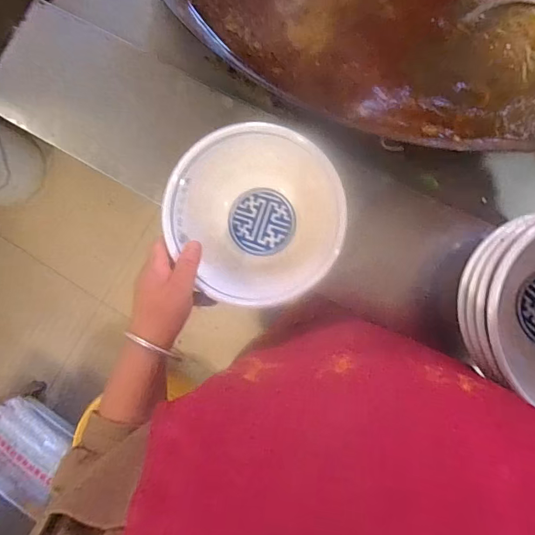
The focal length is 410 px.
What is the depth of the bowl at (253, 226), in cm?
47.7
